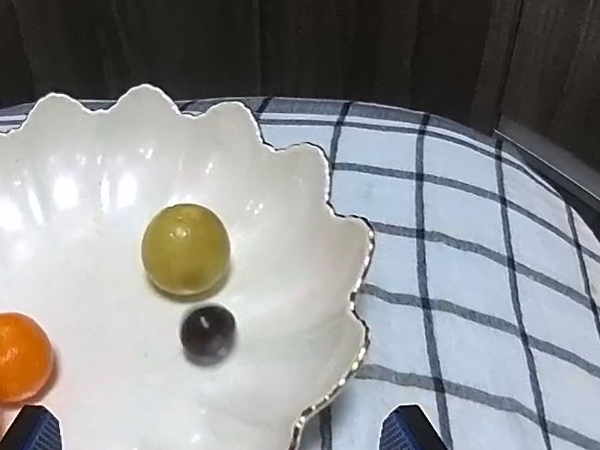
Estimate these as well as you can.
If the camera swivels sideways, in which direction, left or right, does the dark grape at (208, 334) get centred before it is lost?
Left
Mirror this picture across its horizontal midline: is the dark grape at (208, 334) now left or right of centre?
Left
